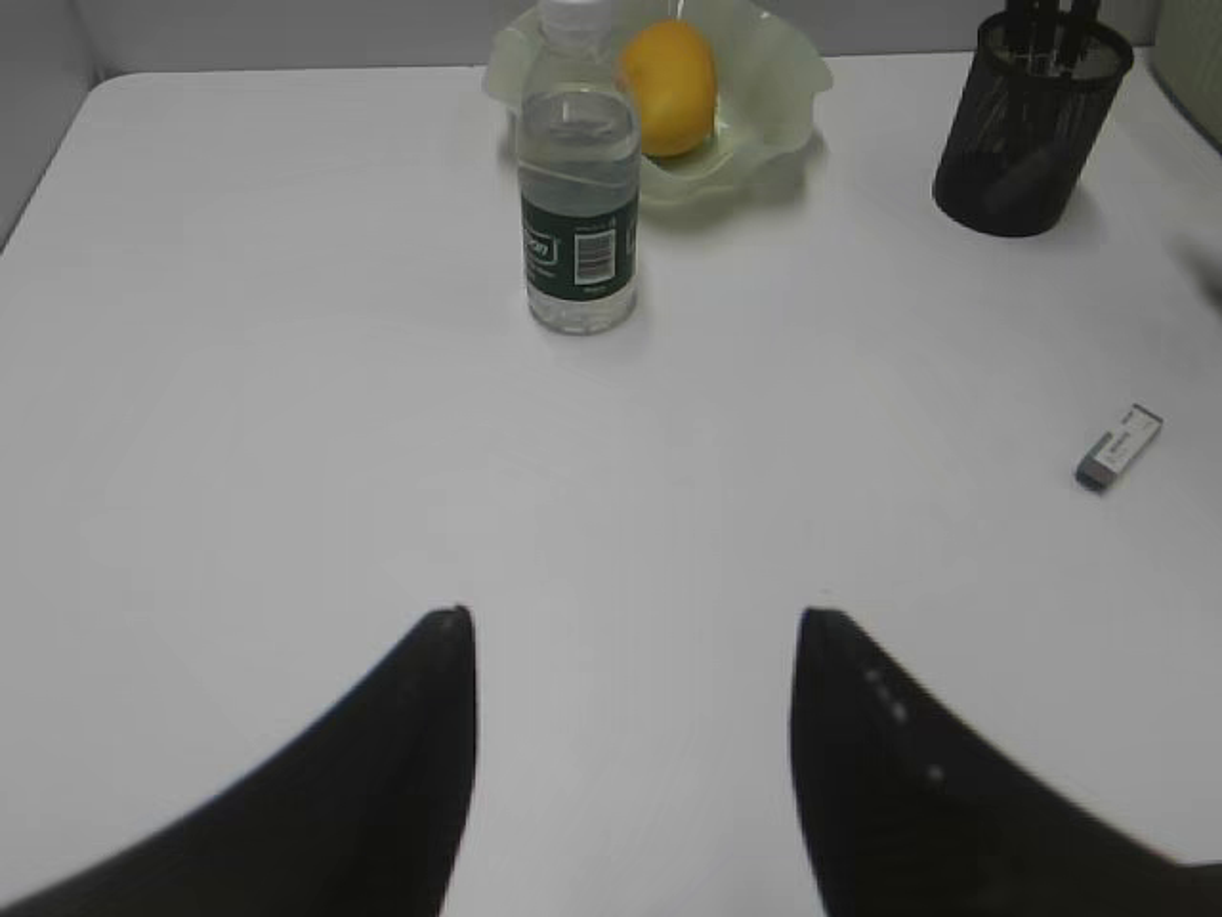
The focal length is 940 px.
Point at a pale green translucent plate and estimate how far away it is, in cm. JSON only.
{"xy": [774, 75], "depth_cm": 61.5}
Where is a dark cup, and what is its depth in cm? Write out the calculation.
Pixel: (1041, 86)
Opposite edges: (962, 91), (1088, 151)
Apparent size = sqrt((1088 - 962)^2 + (151 - 91)^2) = 140 px
Actual size ≈ 7.5 cm
Depth = focal length * actual size / apparent size = 940 * 7.5 / 140 = 50.4 cm
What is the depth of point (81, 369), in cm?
47.5
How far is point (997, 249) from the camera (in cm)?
54.9
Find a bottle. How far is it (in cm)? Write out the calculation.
Pixel: (579, 128)
Opposite edges: (518, 167), (638, 167)
Apparent size = 638 - 518 = 120 px
Actual size ≈ 5.6 cm
Depth = focal length * actual size / apparent size = 940 * 5.6 / 120 = 43.9 cm
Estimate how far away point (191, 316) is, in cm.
50.3
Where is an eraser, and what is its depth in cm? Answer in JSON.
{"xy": [1127, 440], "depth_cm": 44.2}
